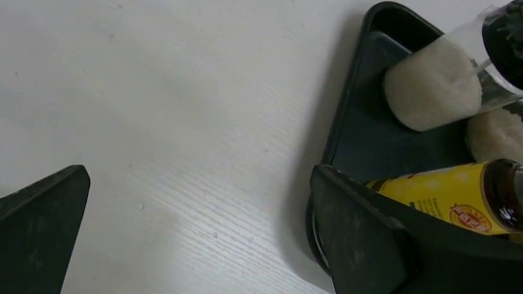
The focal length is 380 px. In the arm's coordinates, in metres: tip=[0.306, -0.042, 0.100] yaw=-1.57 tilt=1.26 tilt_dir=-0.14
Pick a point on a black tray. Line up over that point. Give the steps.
Black tray: pixel (370, 146)
Going straight down, the gripper lands at: (145, 207)
Error right in the picture ~ 0.174 m
Error up in the picture ~ 0.056 m
Picture right, in the arm's axes = (cos(yaw), sin(yaw)) = (cos(-1.57), sin(-1.57)) = (0.001, -1.000)
Picture up, in the arm's axes = (-sin(yaw), cos(yaw)) = (1.000, 0.001)
Move = error right * picture right + error up * picture up = 0.174 * (0.001, -1.000) + 0.056 * (1.000, 0.001) = (0.056, -0.174) m
New position = tip + move = (0.306, -0.042) + (0.056, -0.174) = (0.362, -0.216) m
Distance to move = sqrt(0.056**2 + (-0.174)**2) = 0.183 m
Already lined up (within 0.02 m)? 0.183 >= 0.02, so no
